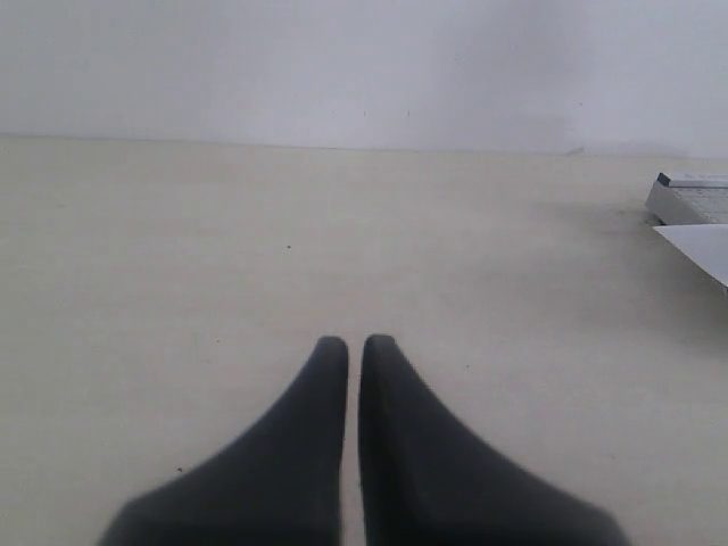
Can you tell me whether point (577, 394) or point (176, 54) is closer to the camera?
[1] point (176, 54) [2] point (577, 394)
[2]
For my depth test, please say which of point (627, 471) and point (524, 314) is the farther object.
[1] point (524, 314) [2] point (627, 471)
[1]
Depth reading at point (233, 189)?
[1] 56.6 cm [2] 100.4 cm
[1]
